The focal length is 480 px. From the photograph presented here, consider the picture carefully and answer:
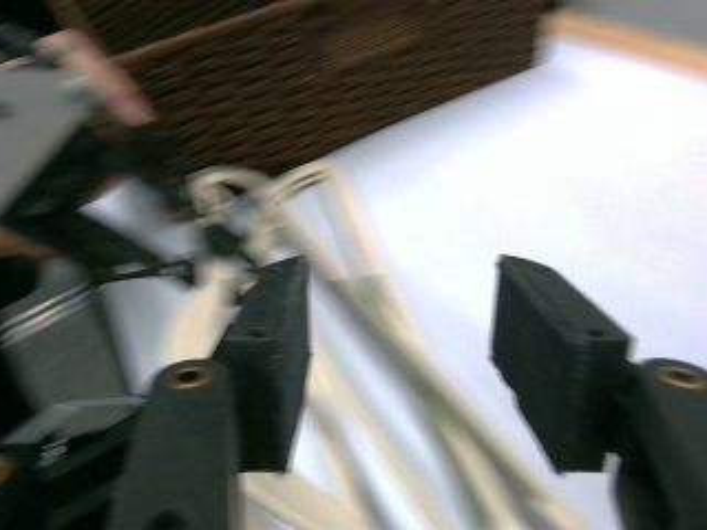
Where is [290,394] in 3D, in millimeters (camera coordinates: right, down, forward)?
(-10, 21, 79)

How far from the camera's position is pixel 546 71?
458 millimetres

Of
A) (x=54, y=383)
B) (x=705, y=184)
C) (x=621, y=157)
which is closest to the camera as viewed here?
(x=705, y=184)

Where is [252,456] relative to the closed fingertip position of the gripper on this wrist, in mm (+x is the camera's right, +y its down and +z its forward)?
(-27, 24, -36)

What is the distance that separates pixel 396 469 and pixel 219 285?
117 millimetres

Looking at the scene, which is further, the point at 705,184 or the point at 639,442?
the point at 705,184

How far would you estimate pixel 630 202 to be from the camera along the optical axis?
31.2 cm

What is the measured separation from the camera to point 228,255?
22.7 cm

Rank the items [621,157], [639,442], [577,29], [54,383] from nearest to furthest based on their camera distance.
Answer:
[639,442] → [621,157] → [577,29] → [54,383]

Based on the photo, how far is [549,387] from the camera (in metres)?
0.08

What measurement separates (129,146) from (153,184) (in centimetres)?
1.9

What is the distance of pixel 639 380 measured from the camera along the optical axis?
0.07 m

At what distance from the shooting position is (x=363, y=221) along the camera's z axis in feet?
1.12

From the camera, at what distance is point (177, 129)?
332 millimetres

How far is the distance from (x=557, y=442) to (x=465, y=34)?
40.2cm

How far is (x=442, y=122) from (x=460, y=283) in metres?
0.19

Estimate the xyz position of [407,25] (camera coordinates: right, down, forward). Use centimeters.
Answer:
(4.2, -18.7, 37.3)

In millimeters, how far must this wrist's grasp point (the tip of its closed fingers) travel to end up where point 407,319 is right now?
165

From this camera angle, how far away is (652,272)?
268 mm

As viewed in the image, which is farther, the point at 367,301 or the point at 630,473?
the point at 367,301

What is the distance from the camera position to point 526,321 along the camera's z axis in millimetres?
86

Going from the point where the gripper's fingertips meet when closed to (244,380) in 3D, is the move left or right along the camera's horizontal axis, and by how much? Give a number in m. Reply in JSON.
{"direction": "left", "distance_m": 0.027}

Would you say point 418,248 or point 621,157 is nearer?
point 418,248

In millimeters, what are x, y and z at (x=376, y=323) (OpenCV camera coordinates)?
(13, 33, 275)

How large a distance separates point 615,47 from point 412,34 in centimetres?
26.4

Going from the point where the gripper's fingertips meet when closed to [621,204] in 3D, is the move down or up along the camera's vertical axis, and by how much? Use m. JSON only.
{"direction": "up", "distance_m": 0.046}

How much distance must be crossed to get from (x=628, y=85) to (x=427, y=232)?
0.839 ft
